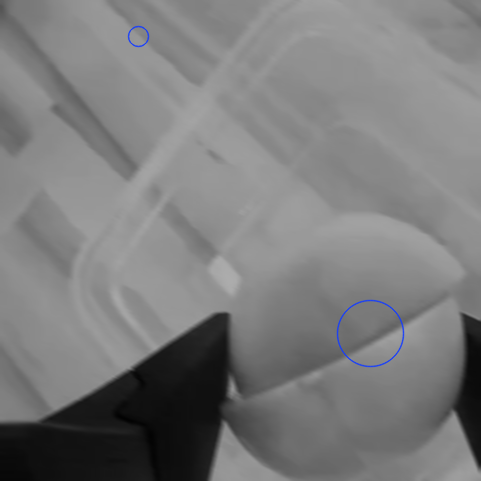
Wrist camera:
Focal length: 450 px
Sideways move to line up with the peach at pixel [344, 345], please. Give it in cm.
0.3 centimeters left
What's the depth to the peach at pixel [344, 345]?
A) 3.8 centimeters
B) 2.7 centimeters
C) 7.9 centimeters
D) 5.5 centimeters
C
